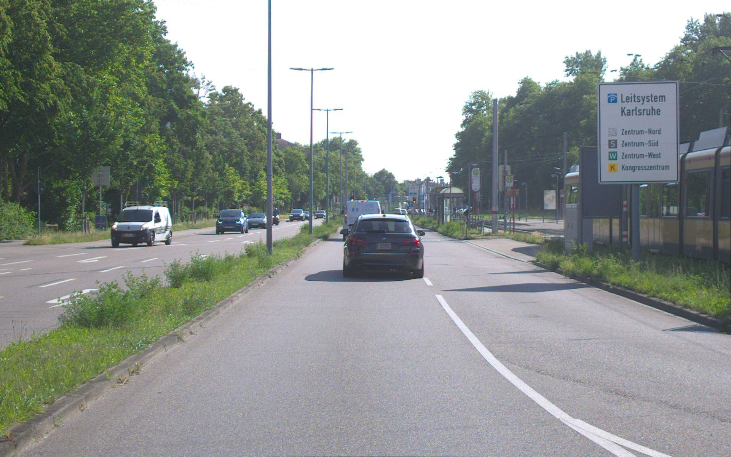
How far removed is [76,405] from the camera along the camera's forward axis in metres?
9.55

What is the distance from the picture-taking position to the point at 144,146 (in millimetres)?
75967

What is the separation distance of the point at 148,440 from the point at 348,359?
4.93 metres

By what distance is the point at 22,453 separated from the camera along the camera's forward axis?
793cm

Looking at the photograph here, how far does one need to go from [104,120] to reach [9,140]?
5815 mm

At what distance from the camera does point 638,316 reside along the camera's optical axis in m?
19.8

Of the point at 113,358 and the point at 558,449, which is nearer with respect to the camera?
the point at 558,449

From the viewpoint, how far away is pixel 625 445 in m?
8.48

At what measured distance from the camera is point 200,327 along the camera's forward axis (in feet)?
52.8

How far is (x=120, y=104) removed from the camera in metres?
76.0

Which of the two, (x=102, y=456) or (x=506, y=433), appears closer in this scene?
(x=102, y=456)

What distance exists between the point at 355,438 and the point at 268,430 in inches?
26.5

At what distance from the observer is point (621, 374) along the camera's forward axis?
12.5m

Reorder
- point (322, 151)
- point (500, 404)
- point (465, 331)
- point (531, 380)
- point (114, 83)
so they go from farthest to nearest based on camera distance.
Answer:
point (114, 83), point (322, 151), point (465, 331), point (531, 380), point (500, 404)

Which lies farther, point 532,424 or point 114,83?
point 114,83

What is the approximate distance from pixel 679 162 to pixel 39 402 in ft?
78.2

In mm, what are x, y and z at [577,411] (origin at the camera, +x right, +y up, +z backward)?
(1666, -1448, -10130)

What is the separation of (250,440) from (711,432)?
3187 millimetres

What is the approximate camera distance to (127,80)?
75.1 meters

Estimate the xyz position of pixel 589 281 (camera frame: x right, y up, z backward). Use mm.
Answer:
(4973, -1248, -28599)

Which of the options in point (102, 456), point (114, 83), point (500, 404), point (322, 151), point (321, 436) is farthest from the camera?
point (114, 83)

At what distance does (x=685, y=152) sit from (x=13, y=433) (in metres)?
24.7

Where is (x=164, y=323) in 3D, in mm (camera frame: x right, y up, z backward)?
(-2341, -1167, -15365)
